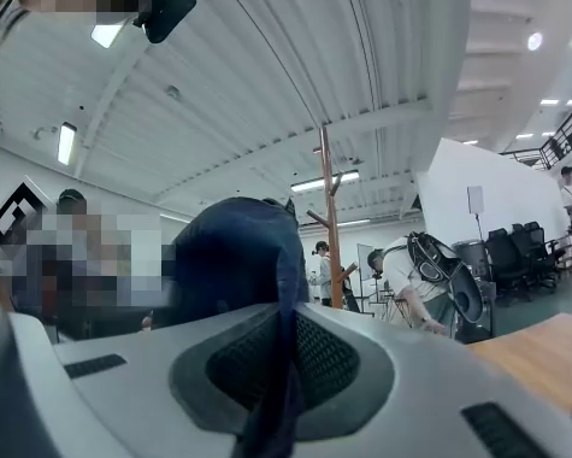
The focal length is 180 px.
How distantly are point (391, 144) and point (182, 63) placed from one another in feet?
9.504

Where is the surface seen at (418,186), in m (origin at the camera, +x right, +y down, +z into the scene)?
(2.418, -0.759, 2.839)

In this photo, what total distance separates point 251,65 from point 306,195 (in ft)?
10.740

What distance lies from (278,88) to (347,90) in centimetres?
73.9

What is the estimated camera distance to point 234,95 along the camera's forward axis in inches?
65.25

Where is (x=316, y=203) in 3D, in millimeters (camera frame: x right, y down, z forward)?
(824, -706, 4892)

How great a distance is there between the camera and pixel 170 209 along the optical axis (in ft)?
15.215

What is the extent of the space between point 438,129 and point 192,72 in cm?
281.3

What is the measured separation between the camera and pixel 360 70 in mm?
1348

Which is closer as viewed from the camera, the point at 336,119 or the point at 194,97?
the point at 194,97

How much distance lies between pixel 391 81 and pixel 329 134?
0.944 m

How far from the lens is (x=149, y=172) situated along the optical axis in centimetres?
300.9

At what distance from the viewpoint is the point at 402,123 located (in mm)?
1968

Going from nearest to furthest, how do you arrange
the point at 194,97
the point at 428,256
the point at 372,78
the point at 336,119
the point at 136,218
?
the point at 428,256
the point at 372,78
the point at 194,97
the point at 336,119
the point at 136,218

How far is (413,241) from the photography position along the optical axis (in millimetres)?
1332

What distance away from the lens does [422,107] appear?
1.521m

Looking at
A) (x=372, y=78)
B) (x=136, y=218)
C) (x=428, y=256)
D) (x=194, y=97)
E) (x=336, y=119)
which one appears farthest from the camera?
(x=136, y=218)

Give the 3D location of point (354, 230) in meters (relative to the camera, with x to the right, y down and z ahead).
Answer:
(2.345, 0.072, 6.003)

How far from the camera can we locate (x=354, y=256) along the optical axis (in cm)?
594.5

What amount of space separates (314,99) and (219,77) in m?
1.037

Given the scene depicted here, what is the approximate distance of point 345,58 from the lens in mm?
1246

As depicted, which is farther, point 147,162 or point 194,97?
point 147,162

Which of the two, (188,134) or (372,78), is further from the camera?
(188,134)
